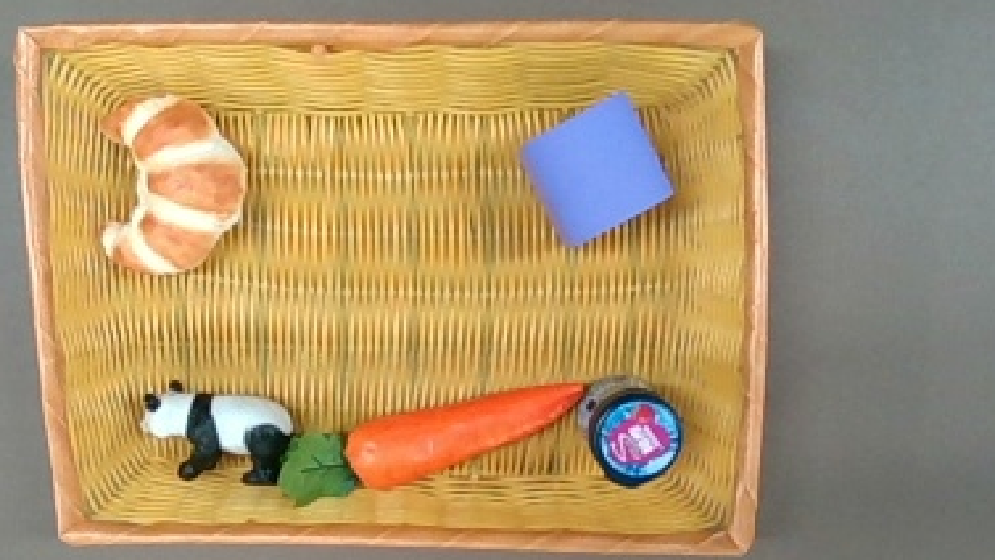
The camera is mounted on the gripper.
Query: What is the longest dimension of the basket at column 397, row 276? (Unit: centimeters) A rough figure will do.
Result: ~40 centimeters
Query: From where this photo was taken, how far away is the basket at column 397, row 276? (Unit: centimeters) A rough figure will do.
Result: ~61 centimeters
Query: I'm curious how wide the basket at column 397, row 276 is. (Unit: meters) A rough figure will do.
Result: ~0.28 meters
